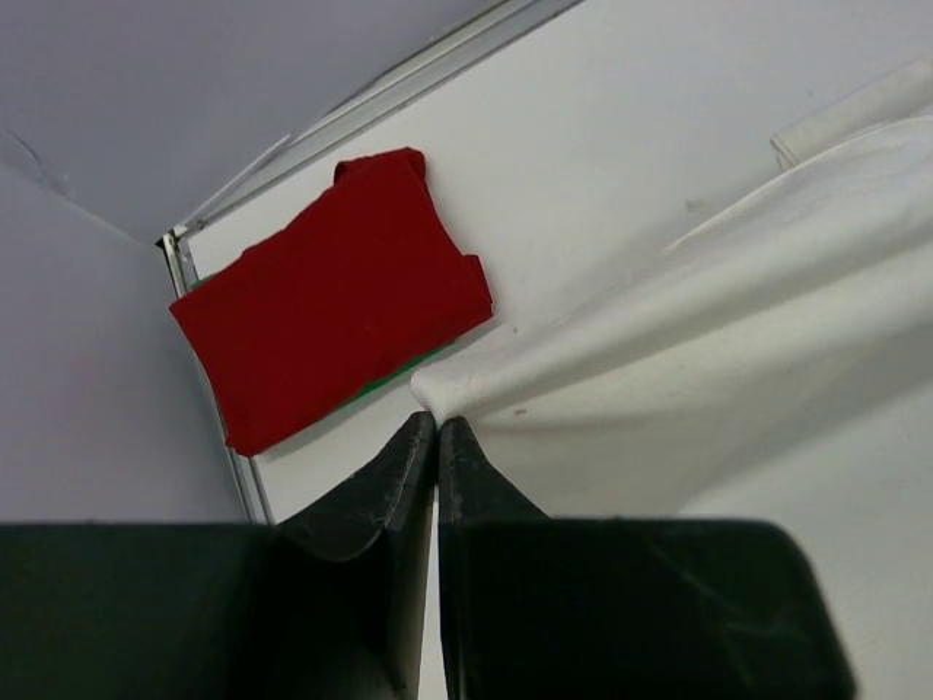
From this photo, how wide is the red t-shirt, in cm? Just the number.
17.8
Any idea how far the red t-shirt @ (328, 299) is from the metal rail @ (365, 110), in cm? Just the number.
25.0
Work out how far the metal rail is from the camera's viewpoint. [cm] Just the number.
62.6
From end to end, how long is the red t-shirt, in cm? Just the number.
26.3
